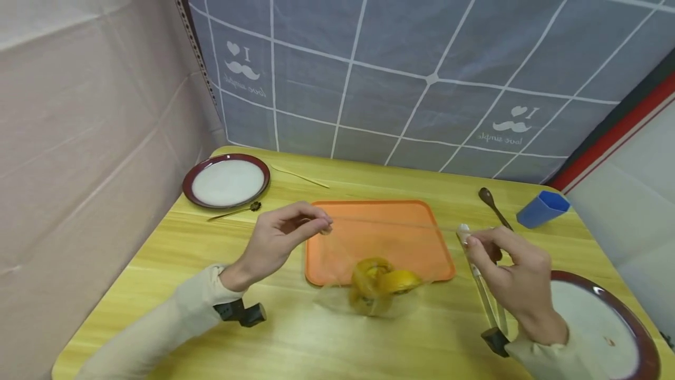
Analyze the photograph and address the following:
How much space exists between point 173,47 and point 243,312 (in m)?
0.665

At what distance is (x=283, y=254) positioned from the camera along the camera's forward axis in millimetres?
280

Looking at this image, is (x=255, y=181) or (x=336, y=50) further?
(x=255, y=181)

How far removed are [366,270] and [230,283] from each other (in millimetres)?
195

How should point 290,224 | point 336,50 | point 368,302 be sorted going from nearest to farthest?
point 290,224, point 368,302, point 336,50

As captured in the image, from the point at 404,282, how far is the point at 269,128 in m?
0.523

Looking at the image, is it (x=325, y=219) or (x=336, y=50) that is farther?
(x=336, y=50)

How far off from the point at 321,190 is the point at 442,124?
13.04 inches

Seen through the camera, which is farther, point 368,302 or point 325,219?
point 368,302

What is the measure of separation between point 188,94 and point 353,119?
0.467 meters

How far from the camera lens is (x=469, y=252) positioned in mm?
286

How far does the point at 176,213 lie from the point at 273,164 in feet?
0.854

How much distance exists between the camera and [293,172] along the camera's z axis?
65.7 cm

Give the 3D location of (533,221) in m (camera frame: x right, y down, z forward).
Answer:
(0.440, 0.082, 0.556)

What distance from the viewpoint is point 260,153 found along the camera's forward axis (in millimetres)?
710

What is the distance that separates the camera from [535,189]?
2.202 feet

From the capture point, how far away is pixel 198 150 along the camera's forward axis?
2.439ft

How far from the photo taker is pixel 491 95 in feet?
1.645

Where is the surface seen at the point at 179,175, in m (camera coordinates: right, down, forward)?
(-0.405, -0.038, 0.627)

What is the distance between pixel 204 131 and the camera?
2.541 ft

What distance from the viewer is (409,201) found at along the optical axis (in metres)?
0.606

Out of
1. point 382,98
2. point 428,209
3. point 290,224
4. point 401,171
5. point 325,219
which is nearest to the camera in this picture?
point 325,219

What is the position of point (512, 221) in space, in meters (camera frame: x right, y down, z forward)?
(0.420, 0.086, 0.595)
